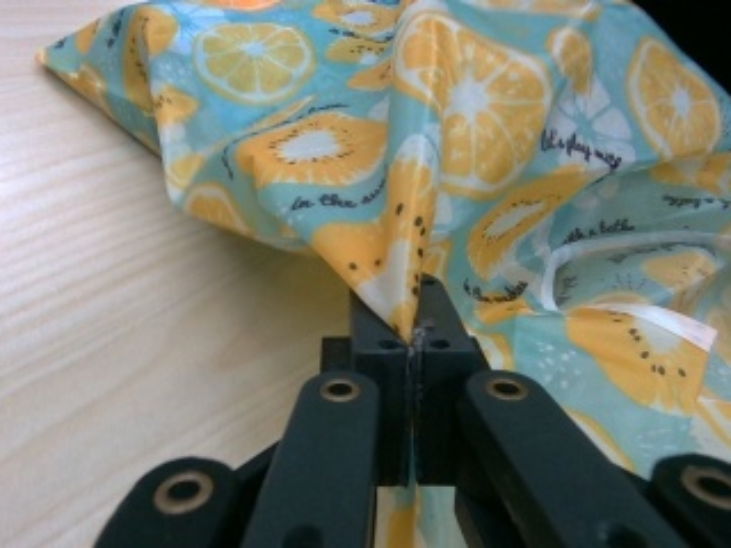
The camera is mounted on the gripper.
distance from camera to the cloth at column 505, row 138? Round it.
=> about 14cm
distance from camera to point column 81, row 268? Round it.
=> about 18cm
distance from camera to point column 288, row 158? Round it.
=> about 14cm
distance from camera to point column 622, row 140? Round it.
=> about 18cm
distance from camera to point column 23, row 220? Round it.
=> about 19cm
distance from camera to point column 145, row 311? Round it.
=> about 18cm
